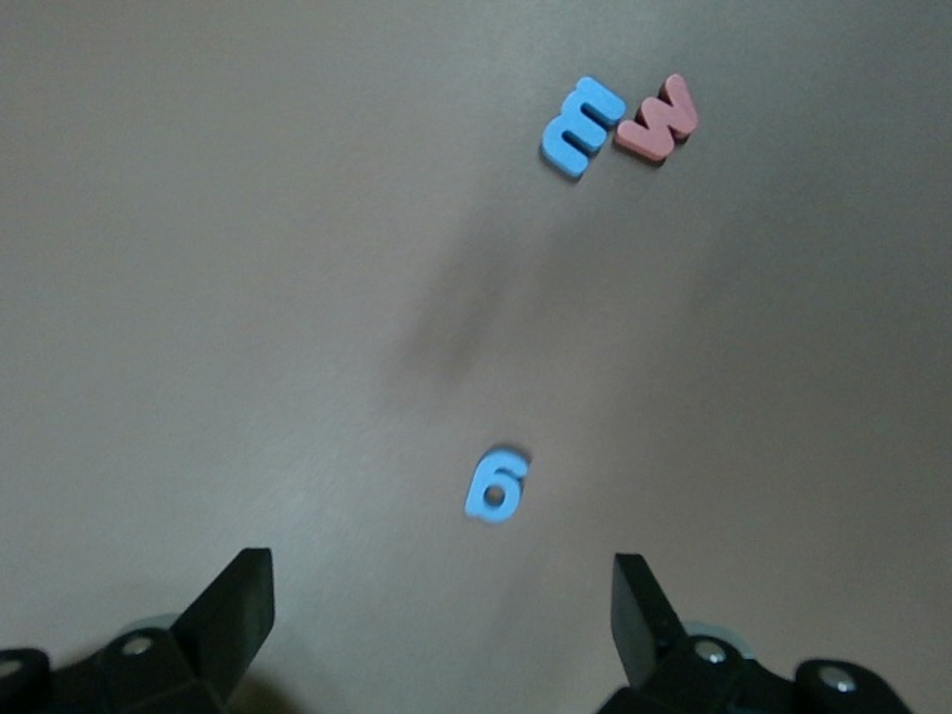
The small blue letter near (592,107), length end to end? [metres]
I make the small blue letter near (592,107) about 0.039 m.

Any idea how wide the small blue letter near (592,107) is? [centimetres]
Probably around 2.2 cm.

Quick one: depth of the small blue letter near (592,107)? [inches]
Close to 9.8 in.

